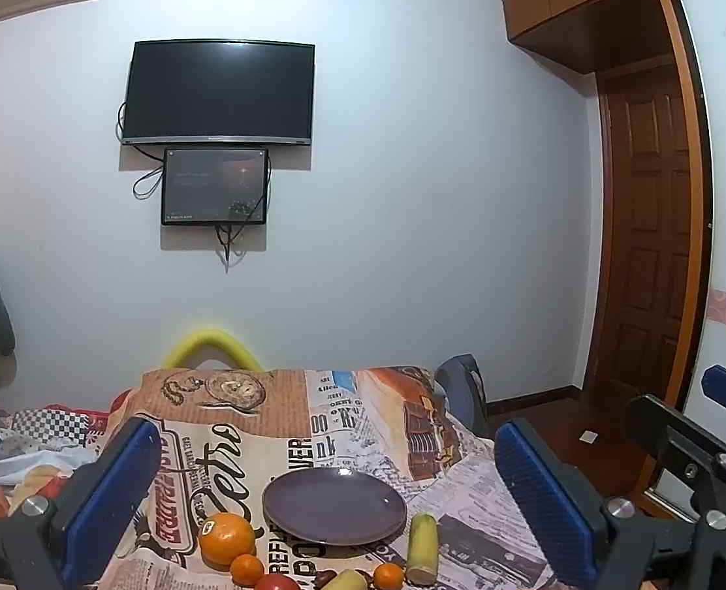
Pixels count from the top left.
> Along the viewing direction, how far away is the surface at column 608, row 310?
About 2.000 m.
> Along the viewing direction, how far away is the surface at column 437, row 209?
About 1.718 m.
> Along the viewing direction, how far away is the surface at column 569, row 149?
About 1.951 m.
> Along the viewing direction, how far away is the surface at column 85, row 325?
About 1.292 m.
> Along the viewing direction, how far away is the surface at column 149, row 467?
About 0.098 m.
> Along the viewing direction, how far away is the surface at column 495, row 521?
About 0.471 m.
